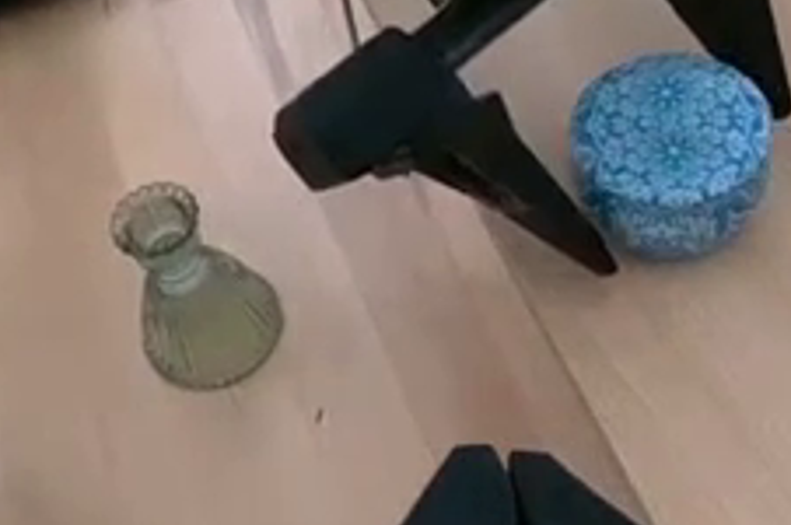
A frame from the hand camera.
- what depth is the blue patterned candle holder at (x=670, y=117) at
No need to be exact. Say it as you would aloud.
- thirty-five centimetres
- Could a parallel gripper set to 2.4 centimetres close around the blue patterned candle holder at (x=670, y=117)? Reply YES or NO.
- NO
